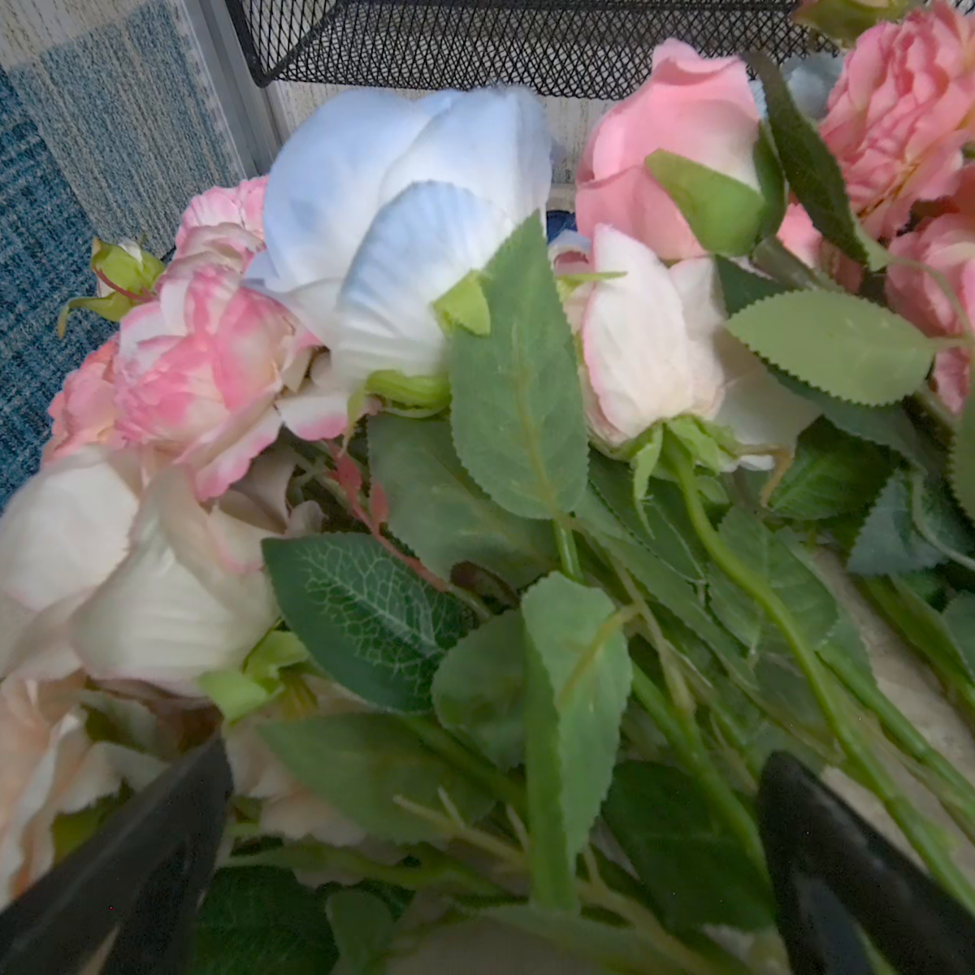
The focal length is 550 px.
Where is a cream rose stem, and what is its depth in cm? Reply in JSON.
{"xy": [834, 712], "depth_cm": 11.8}
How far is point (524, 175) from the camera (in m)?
0.116
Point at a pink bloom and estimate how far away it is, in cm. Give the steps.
Position in the image: (693, 113)
Endpoints: (595, 126), (756, 175)
Apparent size = √((756 - 595)² + (175 - 126)²) = 168 px
Physical size ≈ 4.9 cm
Distance = focal length · physical size / apparent size = 550 · 4.9 / 168 = 16.0 cm
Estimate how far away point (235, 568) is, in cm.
11.3
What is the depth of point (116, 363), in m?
0.123
